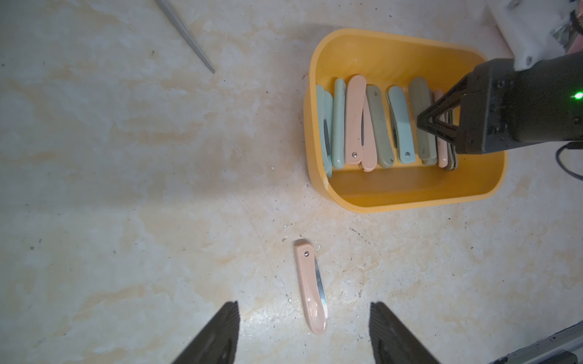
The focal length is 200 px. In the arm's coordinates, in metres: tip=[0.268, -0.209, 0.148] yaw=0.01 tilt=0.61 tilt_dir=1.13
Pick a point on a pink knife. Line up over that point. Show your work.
Pink knife: pixel (310, 289)
Spot straight below the gripper: (258, 245)
Error right in the picture ≈ 0.057 m
Error up in the picture ≈ -0.048 m
Picture right, in the arm's axes = (cos(yaw), sin(yaw)) = (cos(0.01), sin(0.01)) = (1.000, 0.010)
Picture up, in the arm's axes = (-sin(yaw), cos(yaw)) = (-0.010, 1.000)
Move = error right × picture right + error up × picture up = 0.057 × (1.000, 0.010) + (-0.048) × (-0.010, 1.000) = (0.057, -0.047) m
Goal = tip + move = (0.268, -0.209) + (0.057, -0.047) = (0.325, -0.256) m
Distance to move = √(0.057² + (-0.047)²) = 0.074 m
Lined up before the move (within 0.02 m)? 0.074 ≥ 0.02, so no
